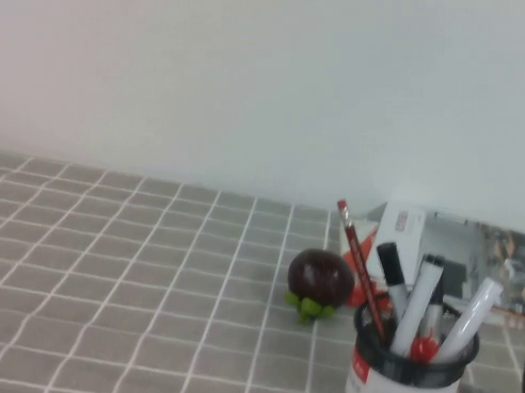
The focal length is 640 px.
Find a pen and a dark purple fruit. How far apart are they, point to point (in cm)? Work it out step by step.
Pen: pixel (387, 251), depth ≈ 47.7 cm
Dark purple fruit: pixel (321, 277), depth ≈ 60.5 cm
Gap in the image plane ≈ 6.1 cm
Depth gap = 60.5 − 47.7 = 12.8 cm
Distance = √(gap in the image plane² + depth gap²) = √(6.1² + 12.8²) = 14.2 cm
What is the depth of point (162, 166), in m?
0.84
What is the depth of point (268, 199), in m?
0.85
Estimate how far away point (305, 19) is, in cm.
73.3
